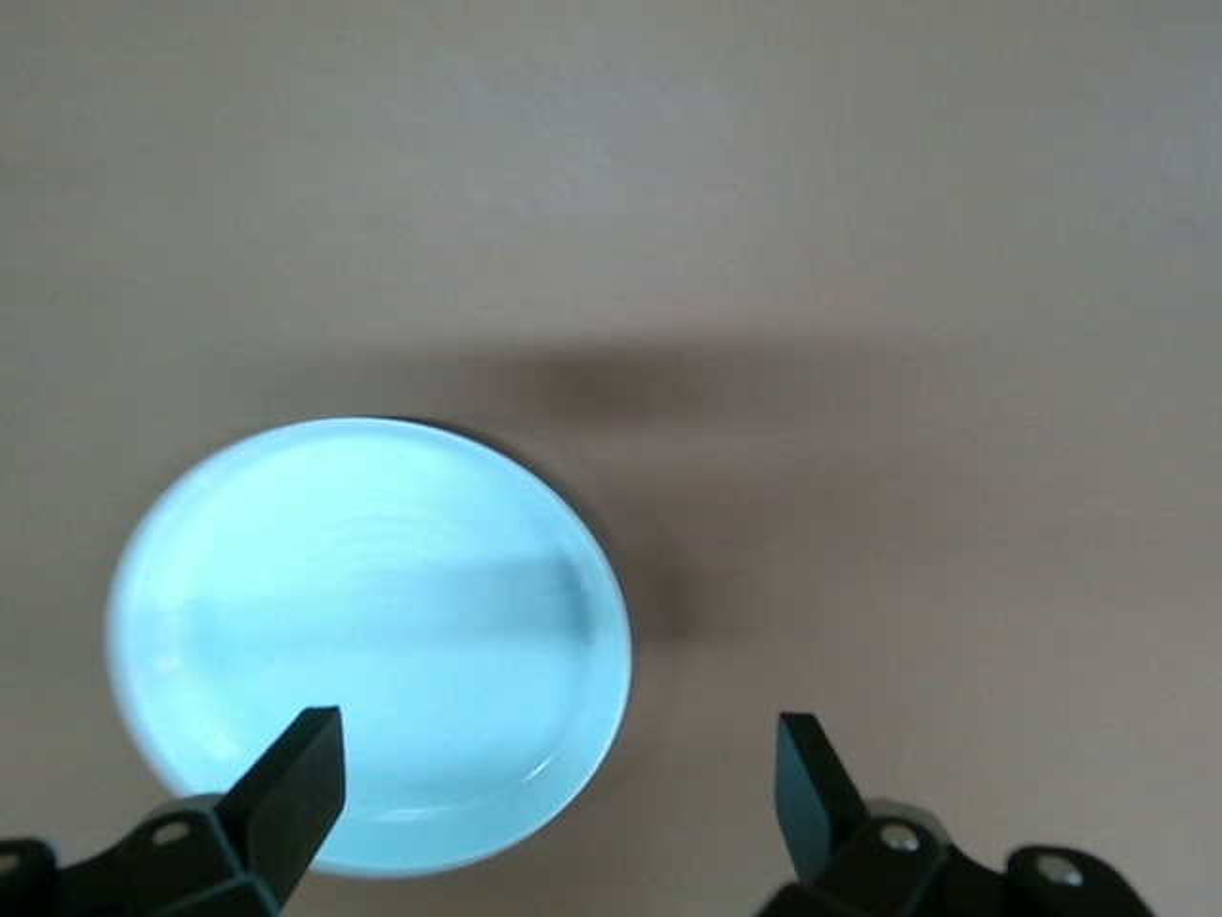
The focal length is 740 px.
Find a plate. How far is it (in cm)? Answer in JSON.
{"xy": [379, 568], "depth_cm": 27.3}
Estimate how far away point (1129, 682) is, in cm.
30.1
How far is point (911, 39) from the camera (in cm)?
23.9
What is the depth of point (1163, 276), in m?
0.261
